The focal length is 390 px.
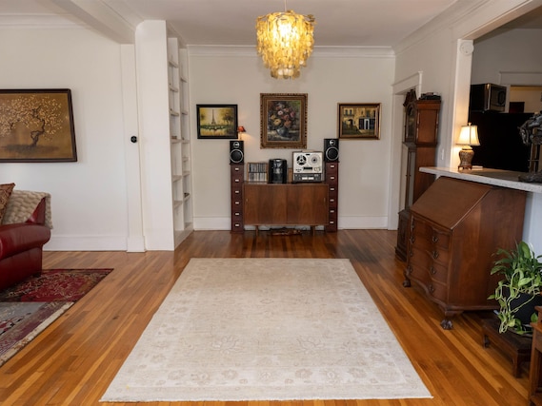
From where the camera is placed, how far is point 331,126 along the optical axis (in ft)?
18.9

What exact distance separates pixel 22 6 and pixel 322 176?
4.00 m

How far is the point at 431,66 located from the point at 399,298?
2.66 metres

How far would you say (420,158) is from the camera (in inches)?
162

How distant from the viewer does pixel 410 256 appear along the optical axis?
133 inches

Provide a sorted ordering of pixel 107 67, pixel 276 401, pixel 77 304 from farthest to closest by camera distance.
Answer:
pixel 107 67 > pixel 77 304 > pixel 276 401

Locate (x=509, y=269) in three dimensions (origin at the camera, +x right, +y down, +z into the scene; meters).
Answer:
(1.44, 0.40, 2.32)

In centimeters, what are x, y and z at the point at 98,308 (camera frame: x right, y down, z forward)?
(-136, 83, 312)

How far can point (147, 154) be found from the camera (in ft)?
15.3

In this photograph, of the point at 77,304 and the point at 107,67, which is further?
the point at 107,67

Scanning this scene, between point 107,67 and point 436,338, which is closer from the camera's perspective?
point 436,338

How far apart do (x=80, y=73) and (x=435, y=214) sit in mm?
4162

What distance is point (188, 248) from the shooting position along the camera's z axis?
16.0 feet

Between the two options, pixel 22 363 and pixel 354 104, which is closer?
pixel 22 363

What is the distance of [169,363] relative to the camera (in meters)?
2.31

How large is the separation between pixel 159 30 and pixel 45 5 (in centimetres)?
111

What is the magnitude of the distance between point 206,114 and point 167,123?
1197 millimetres

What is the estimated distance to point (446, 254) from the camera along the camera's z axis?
2.72 metres

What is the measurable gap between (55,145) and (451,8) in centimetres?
453

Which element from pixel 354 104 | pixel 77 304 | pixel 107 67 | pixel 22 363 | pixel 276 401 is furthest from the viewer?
pixel 354 104

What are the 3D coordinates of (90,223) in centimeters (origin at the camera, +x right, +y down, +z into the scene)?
(-220, 26, 484)

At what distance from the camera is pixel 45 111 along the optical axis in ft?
15.1

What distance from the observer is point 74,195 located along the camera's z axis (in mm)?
4810
